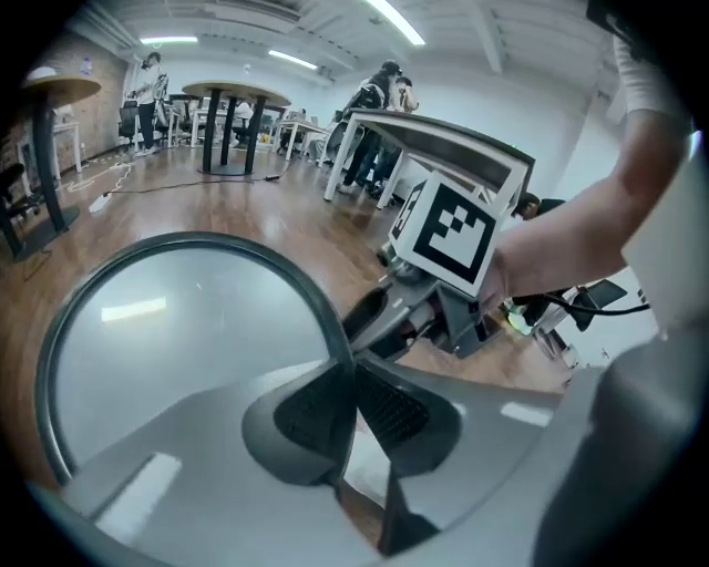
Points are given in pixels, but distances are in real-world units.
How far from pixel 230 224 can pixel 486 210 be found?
0.836 metres

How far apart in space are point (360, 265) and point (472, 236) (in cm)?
62.4

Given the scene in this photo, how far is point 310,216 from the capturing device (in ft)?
2.980

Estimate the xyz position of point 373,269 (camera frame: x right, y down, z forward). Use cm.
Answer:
(9.3, -5.0, 72.2)

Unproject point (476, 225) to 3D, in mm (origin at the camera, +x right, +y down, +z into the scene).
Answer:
(79, -36, 89)

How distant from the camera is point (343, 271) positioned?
64.2cm

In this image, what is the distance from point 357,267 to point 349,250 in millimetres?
119

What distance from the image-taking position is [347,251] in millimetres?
754

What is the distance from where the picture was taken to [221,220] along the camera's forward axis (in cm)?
60.9

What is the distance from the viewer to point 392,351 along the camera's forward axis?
12.4 cm

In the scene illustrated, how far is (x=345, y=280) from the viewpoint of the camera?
60.6 centimetres

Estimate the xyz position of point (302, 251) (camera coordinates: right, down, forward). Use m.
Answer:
(-0.198, -0.117, 0.647)

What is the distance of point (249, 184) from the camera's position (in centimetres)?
99.9

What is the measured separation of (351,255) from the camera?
0.744 meters

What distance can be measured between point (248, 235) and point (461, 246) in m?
0.729

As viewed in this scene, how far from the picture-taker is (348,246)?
2.608 ft
